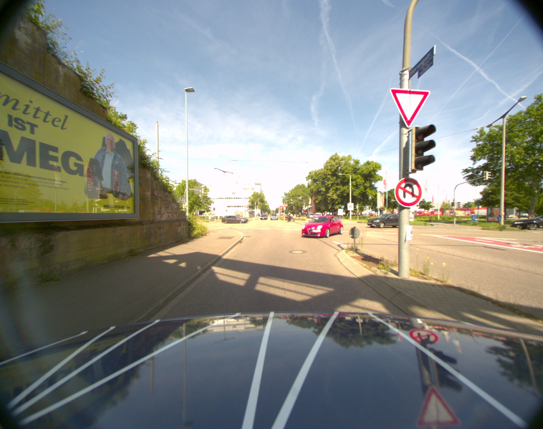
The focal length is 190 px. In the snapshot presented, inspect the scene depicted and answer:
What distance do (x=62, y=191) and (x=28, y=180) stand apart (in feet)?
2.02

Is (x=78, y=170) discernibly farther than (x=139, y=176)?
No

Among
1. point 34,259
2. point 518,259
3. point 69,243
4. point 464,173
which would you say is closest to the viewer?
point 34,259

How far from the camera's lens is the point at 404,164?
122 feet

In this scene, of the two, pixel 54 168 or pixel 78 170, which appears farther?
pixel 78 170

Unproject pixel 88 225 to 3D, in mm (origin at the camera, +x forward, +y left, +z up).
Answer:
(4877, 4715, -237)

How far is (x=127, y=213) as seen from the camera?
6316mm

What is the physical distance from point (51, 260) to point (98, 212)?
1.49 m

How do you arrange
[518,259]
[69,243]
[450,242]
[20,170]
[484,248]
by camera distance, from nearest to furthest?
[20,170] → [69,243] → [518,259] → [484,248] → [450,242]

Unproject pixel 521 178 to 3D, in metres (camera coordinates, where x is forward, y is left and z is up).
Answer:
(21.65, -28.31, 4.35)

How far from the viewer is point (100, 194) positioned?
17.5ft

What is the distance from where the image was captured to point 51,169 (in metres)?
4.14

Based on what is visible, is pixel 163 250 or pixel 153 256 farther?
pixel 163 250

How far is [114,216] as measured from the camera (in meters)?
5.78

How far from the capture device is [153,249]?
794cm

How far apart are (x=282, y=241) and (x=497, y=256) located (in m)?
9.07

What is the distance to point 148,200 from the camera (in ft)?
25.5

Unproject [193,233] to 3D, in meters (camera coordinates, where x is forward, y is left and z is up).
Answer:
(11.44, 4.74, -1.02)

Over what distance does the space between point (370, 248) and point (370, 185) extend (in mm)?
56124

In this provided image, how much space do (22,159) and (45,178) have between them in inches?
20.1

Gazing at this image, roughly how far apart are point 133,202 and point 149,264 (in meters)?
2.14

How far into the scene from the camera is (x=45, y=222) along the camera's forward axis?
396 cm

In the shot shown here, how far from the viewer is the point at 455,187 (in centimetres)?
2414
